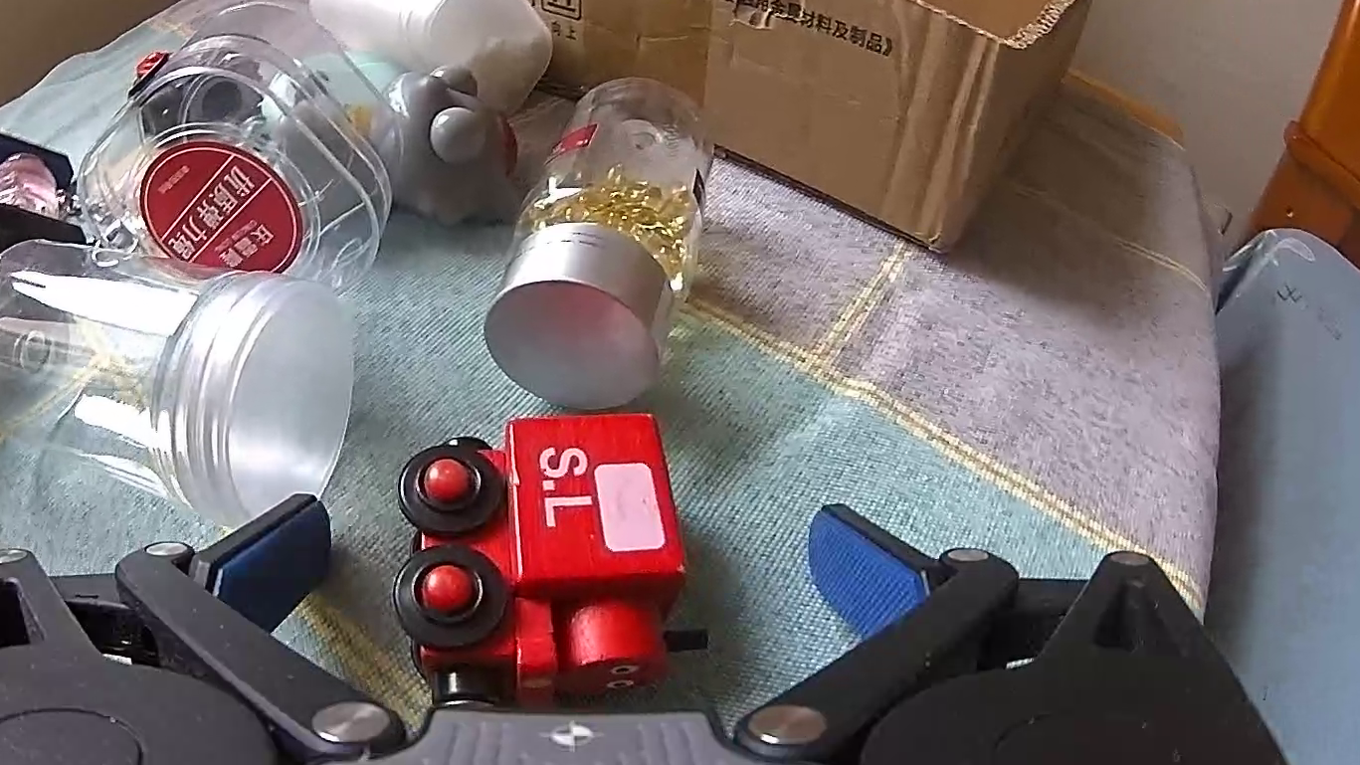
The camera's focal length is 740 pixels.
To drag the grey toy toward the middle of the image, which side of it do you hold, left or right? right
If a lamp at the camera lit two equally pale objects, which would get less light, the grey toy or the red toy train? the grey toy
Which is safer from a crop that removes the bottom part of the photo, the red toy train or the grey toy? the grey toy
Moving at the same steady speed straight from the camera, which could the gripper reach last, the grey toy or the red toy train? the grey toy
